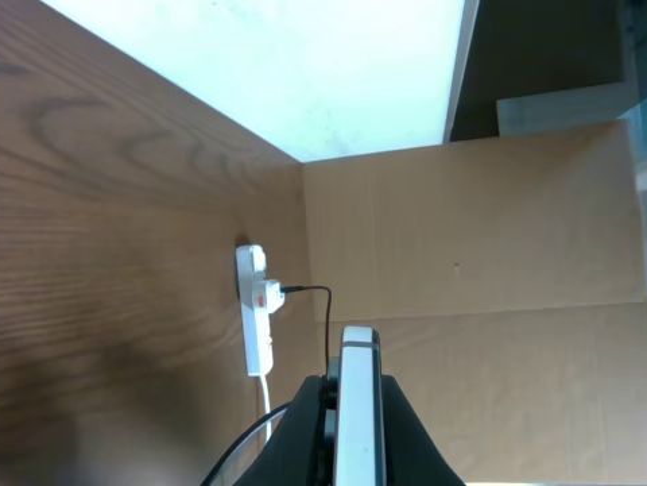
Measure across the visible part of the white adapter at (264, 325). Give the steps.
True span ~ 21.0 cm
Edges: (255, 244), (269, 370)
Span in the image = sqrt((269 - 255)**2 + (370 - 244)**2) = 127 px
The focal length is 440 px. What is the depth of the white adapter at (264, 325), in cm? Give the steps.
Depth = focal length * true span / span in the image = 440 * 21.0 / 127 = 72.8 cm
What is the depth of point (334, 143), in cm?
95.2
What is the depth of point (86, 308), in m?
0.380
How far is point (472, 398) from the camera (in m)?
1.032
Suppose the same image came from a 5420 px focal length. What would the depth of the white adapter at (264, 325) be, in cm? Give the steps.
Depth = focal length * true span / span in the image = 5420 * 21.0 / 127 = 896.2 cm
